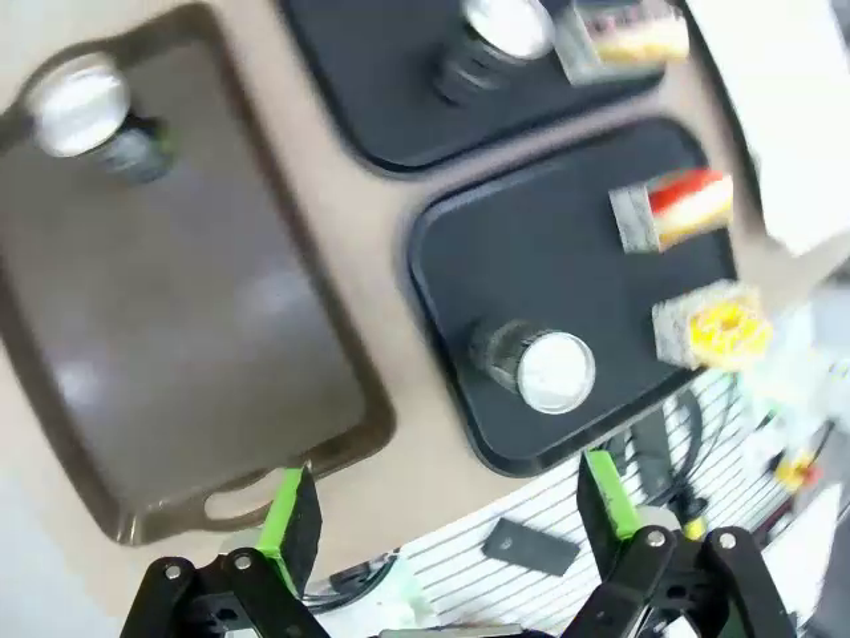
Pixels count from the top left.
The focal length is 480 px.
Test: the can located at column 547, row 366 width greater than 0.098 m? Write 1 for yes and 0 for no.
=> 0
Not the pixel distance, the real one: how far is the brown tray located at column 190, row 359 from the can located at column 547, row 366?
=> The actual distance between the brown tray located at column 190, row 359 and the can located at column 547, row 366 is close to 0.267 m.
How far into the scene is the can located at column 547, row 366, counting from the camera?
=> Looking through the camera, the can located at column 547, row 366 is about 0.293 m away.
